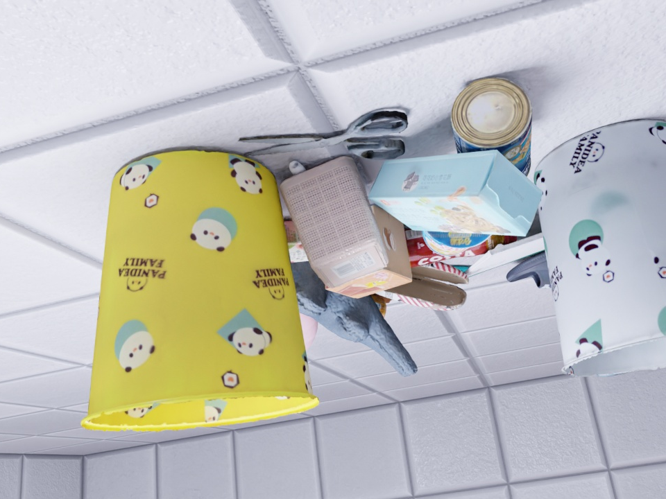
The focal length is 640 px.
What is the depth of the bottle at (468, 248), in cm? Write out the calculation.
Opposite edges: (405, 232), (517, 240)
Real size ~ 16.1 cm
Size in pixels = sqrt((517 - 405)**2 + (240 - 232)**2) = 112 px
Distance = focal length * real size / size in pixels = 640 * 16.1 / 112 = 92.0 cm
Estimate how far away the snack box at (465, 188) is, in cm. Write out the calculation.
Opposite edges: (371, 186), (541, 195)
Real size ~ 17.1 cm
Size in pixels = sqrt((541 - 371)**2 + (195 - 186)**2) = 170 px
Distance = focal length * real size / size in pixels = 640 * 17.1 / 170 = 64.4 cm
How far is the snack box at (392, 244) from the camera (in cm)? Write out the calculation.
Opposite edges: (384, 210), (338, 293)
Real size ~ 12.9 cm
Size in pixels = sqrt((384 - 338)**2 + (293 - 210)**2) = 95 px
Distance = focal length * real size / size in pixels = 640 * 12.9 / 95 = 86.9 cm
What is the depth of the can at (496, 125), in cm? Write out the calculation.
Opposite edges: (472, 81), (527, 175)
Real size ~ 10.8 cm
Size in pixels = sqrt((527 - 472)**2 + (175 - 81)**2) = 109 px
Distance = focal length * real size / size in pixels = 640 * 10.8 / 109 = 63.4 cm
